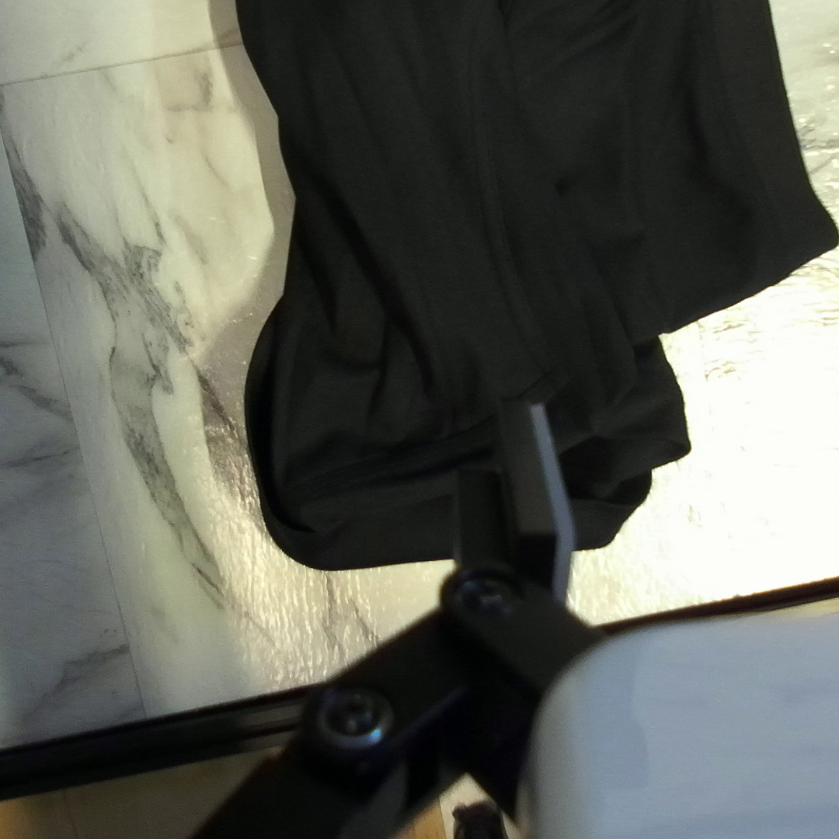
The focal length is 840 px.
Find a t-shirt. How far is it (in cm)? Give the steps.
Location: (542, 158)
Edge pixels: (285, 284), (789, 272)
Span in the image = √((789 - 285)² + (284 - 272)²) = 504 px
Actual span ≈ 23.9 cm
Distance = focal length · actual span / span in the image = 840 · 23.9 / 504 = 39.8 cm
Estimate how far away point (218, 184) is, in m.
0.392
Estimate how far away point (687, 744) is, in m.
0.067
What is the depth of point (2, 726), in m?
0.416
